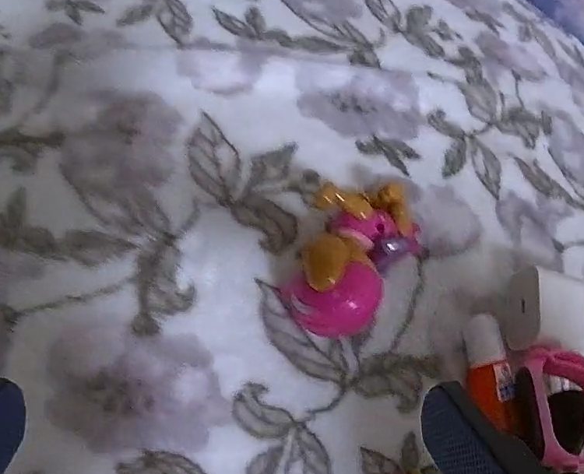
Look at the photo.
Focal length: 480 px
Looking at the spot at pixel (343,26) and the spot at pixel (573,423), the camera sits closer to the spot at pixel (573,423).
The distance of the spot at pixel (343,26) from the spot at pixel (388,426) is about 9.4 inches.
The actual distance between the spot at pixel (459,49) and the spot at pixel (467,118) is close to 2.7 inches.
The z-distance from the camera to the spot at pixel (459,49) is 12.2 inches.
The camera sees the spot at pixel (467,118) at a depth of 11.0 inches.
Comparing the spot at pixel (15,265) and the spot at pixel (482,28), the more distant object is the spot at pixel (482,28).
